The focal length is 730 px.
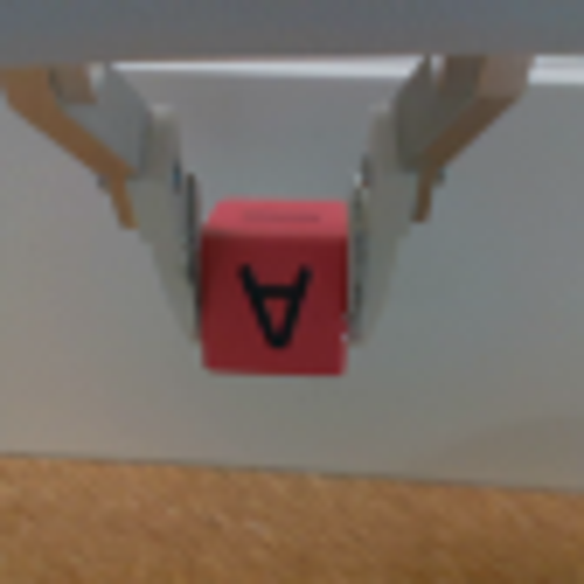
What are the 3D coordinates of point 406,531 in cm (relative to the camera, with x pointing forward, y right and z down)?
(39.7, 5.8, 12.9)

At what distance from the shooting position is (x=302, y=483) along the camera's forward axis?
0.418 meters

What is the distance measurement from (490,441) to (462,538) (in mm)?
54

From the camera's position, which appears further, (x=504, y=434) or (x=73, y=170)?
(x=504, y=434)

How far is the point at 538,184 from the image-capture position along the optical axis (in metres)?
0.293

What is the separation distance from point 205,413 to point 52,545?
0.104 meters

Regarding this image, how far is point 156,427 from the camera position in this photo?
408mm

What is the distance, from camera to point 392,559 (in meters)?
0.384

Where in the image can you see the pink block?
(274, 302)

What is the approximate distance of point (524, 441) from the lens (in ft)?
1.283

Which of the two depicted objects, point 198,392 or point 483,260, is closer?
point 483,260

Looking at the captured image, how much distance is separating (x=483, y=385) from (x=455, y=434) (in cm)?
3.9

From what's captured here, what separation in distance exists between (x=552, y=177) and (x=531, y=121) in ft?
0.086

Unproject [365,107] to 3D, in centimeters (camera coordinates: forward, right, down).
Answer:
(27.9, 2.5, -7.1)

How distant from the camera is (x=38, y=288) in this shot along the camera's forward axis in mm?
350

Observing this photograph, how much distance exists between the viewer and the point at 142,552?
386 mm

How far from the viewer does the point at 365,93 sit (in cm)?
27.6
